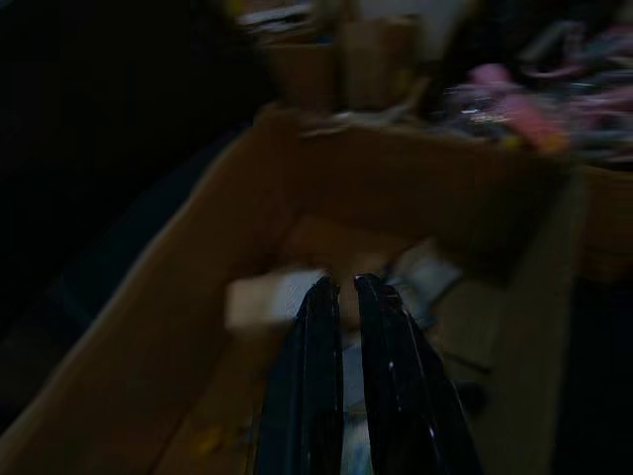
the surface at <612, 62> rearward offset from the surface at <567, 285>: 35.8cm
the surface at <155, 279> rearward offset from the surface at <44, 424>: 7.2cm
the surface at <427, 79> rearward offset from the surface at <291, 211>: 25.7cm
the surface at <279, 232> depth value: 47.9cm
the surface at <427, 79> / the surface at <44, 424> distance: 74.9cm
